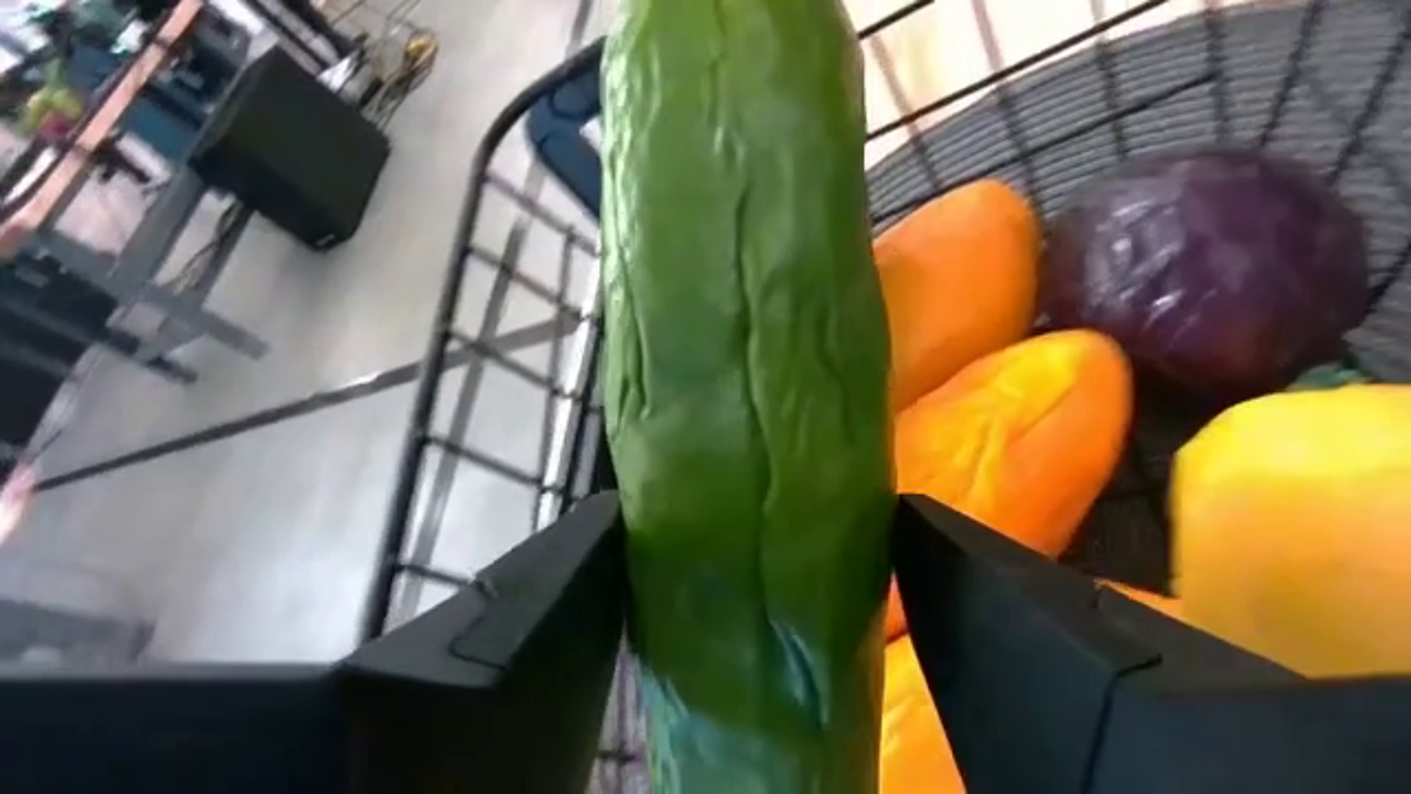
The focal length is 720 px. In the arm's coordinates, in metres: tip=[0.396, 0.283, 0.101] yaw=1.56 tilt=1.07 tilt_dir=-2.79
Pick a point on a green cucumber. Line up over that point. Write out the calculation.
Green cucumber: pixel (739, 331)
Going straight down, the gripper lands at: (776, 527)
Gap right in the picture ≈ 0.016 m (as if seen from straight overhead; perspective puts the point's pixel left of the landing spot)
Gap up in the picture ≈ 0.006 m
Picture right, in the arm's axes = (cos(yaw), sin(yaw)) = (cos(1.56), sin(1.56)) = (0.011, 1.000)
Picture up, in the arm's axes = (-sin(yaw), cos(yaw)) = (-1.000, 0.011)
Move = gap right · picture right + gap up · picture up = 0.016 · (0.011, 1.000) + 0.006 · (-1.000, 0.011) = (-0.006, 0.016) m
Target = tip + move = (0.396, 0.283) + (-0.006, 0.016) = (0.390, 0.299) m
Length of the move = √((-0.006)² + 0.016²) = 0.017 m
Lined up to begin with (within 0.02 m)? 0.017 < 0.02, so yes
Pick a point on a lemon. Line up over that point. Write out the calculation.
Lemon: pixel (1301, 530)
Going straight down, the gripper lands at: (776, 527)
Gap right in the picture ≈ 0.065 m
Gap up in the picture ≈ -0.006 m
Picture right, in the arm's axes = (cos(yaw), sin(yaw)) = (cos(1.56), sin(1.56)) = (0.011, 1.000)
Picture up, in the arm's axes = (-sin(yaw), cos(yaw)) = (-1.000, 0.011)
Move = gap right · picture right + gap up · picture up = 0.065 · (0.011, 1.000) + (-0.006) · (-1.000, 0.011) = (0.007, 0.065) m
Target = tip + move = (0.396, 0.283) + (0.007, 0.065) = (0.403, 0.348) m
Length of the move = √(0.007² + 0.065²) = 0.065 m
Lined up to begin with (within 0.02 m)? 0.065 ≥ 0.02, so no
